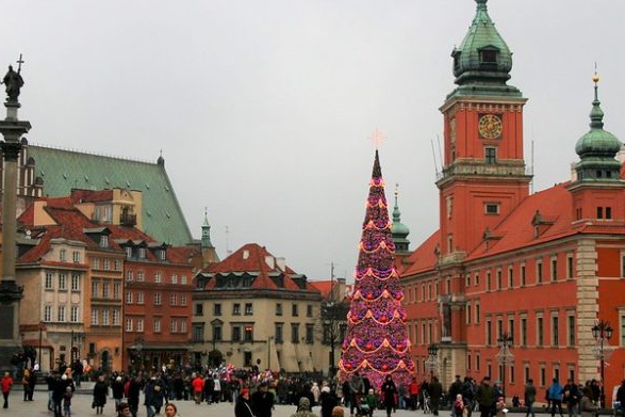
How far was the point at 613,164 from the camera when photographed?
208 ft

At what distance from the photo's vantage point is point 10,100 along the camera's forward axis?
192 feet

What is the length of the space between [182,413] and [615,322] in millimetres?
26928

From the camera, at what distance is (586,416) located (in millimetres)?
28753

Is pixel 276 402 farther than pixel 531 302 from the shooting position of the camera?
No

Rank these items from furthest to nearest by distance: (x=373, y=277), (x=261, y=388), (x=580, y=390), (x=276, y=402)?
(x=373, y=277)
(x=276, y=402)
(x=580, y=390)
(x=261, y=388)

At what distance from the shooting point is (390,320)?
6915 centimetres

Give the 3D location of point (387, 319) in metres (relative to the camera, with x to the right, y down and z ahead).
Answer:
(4.09, 6.09, 69.14)

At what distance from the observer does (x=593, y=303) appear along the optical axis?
205ft

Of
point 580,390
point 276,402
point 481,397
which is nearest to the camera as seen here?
point 481,397

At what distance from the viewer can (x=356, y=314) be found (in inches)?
2752

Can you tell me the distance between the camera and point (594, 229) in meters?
63.0

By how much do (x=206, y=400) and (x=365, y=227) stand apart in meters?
18.4

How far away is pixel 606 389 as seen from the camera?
6175cm

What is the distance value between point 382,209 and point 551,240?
30.2 feet

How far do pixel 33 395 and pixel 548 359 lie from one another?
29.5m

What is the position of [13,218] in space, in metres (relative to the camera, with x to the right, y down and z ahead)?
(-13.47, 0.43, 56.15)

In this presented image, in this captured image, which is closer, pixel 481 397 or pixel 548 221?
pixel 481 397

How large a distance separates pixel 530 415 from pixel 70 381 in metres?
16.7

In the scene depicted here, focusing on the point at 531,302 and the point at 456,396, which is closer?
the point at 456,396

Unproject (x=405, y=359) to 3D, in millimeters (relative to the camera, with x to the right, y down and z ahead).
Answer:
(5125, 8371, 69668)

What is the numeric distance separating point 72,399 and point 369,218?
24.4 m

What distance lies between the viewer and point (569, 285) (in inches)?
2551
